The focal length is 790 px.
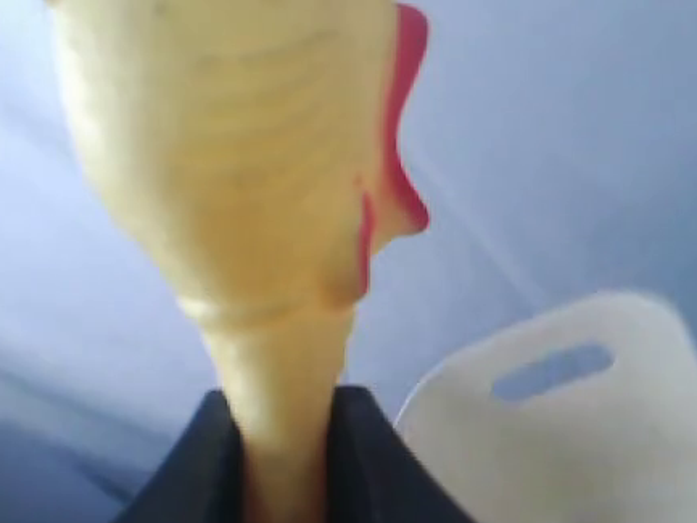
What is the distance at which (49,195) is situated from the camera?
66.5 cm

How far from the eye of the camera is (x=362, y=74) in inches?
3.95

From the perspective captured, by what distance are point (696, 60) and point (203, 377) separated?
514 millimetres

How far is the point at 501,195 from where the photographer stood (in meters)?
0.628

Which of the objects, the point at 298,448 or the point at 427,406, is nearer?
the point at 298,448

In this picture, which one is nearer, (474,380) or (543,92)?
(474,380)

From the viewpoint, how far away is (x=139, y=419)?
85.1cm

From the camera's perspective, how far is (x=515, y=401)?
52.8cm

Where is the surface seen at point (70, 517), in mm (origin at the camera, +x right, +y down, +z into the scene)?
(-416, 382, 1177)

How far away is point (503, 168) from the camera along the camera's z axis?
0.612 meters

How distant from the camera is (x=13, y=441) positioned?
1041 millimetres

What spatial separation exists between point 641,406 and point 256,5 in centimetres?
44.5

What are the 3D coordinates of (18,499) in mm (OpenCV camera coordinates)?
(-476, 344, 1130)

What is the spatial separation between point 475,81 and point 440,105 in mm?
31

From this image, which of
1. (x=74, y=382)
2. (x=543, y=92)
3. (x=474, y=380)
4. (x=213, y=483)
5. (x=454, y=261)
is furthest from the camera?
(x=74, y=382)

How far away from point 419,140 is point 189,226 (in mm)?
523

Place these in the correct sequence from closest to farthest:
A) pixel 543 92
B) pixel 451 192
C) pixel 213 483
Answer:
pixel 213 483
pixel 543 92
pixel 451 192

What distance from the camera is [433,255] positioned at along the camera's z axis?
26.39 inches

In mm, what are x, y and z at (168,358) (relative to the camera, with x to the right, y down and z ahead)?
(-179, 96, 781)

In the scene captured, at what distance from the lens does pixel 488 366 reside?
50.4 centimetres

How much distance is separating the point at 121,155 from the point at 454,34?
0.491 meters

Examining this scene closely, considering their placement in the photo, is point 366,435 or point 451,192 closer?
point 366,435

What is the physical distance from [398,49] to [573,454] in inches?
18.00
